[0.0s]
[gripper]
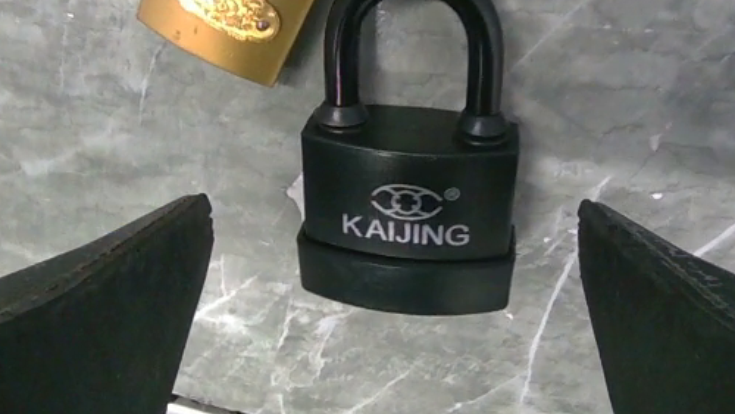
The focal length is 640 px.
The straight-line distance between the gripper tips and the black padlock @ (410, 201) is 0.005 m.
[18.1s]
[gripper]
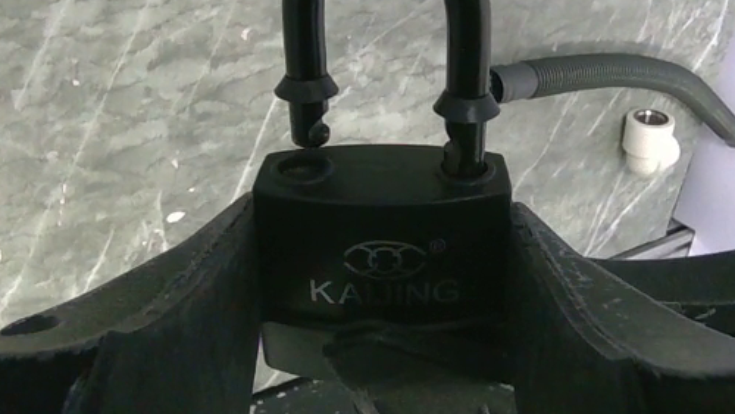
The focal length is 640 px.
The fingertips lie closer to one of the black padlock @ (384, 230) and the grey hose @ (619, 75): the black padlock.
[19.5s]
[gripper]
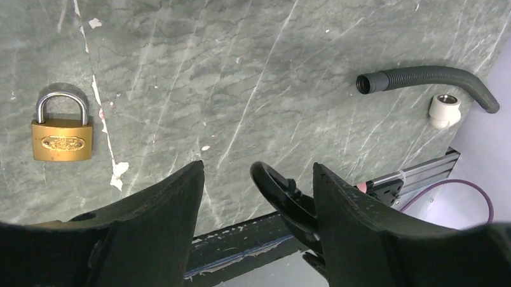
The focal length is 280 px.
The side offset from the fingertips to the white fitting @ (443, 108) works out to 0.273 m right.
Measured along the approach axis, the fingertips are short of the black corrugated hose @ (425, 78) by 0.213 m.
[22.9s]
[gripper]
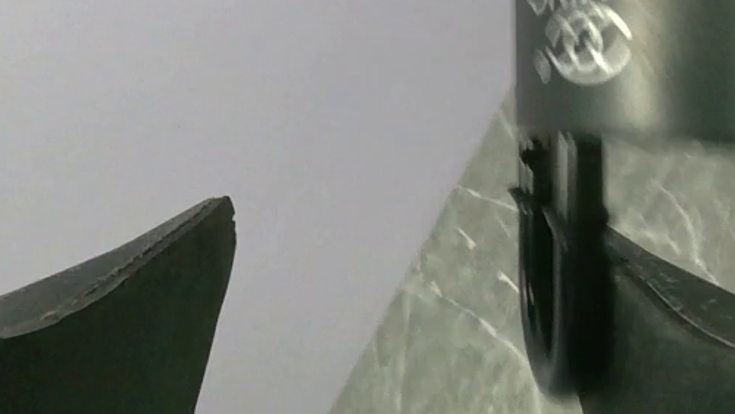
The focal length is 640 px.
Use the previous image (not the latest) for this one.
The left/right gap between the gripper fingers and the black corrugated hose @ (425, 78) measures 0.214 m right.
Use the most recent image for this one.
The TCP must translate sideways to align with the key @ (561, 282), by 0.030 m right.
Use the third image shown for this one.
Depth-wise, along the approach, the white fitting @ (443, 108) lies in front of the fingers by 0.219 m.
